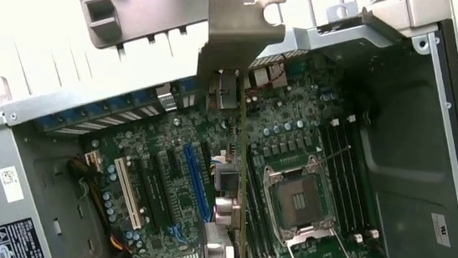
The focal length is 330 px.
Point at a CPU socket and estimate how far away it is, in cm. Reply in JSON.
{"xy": [300, 218], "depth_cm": 40.6}
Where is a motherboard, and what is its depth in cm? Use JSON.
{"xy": [156, 162], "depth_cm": 39.2}
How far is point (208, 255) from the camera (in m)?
0.130
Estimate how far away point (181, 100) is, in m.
0.320
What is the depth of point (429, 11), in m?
0.244
